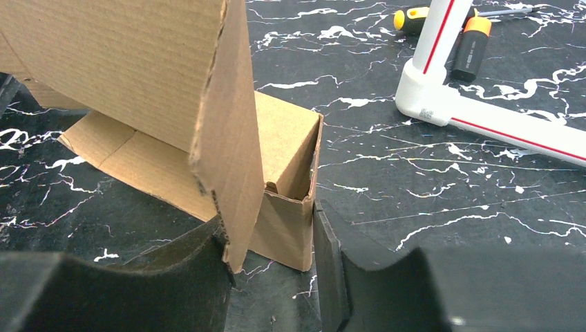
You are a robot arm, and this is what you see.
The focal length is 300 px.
depth to the orange marker at pixel (473, 41) - 13 inches
camera range to the pipe at pixel (442, 104) - 10 inches
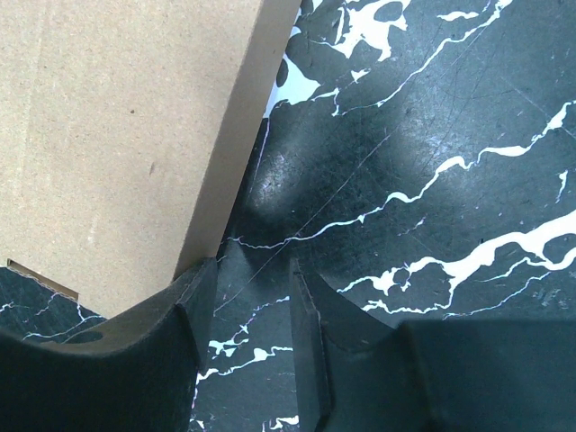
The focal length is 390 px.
depth to the point at (99, 144) - 4 inches
camera range to the point at (572, 102) - 5 inches
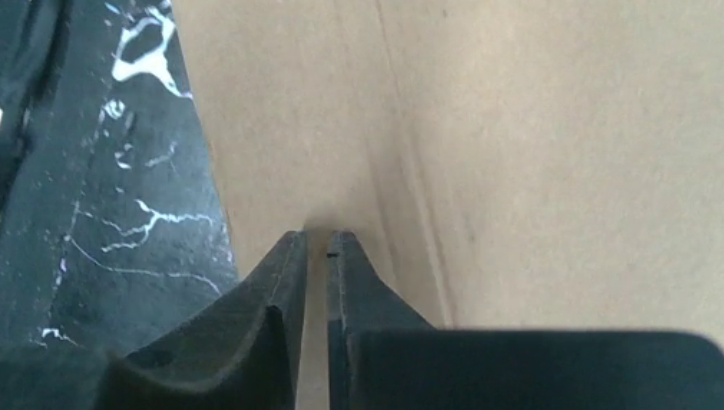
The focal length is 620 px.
depth to the point at (333, 185) - 6 inches
camera range to the point at (192, 298) - 9 inches
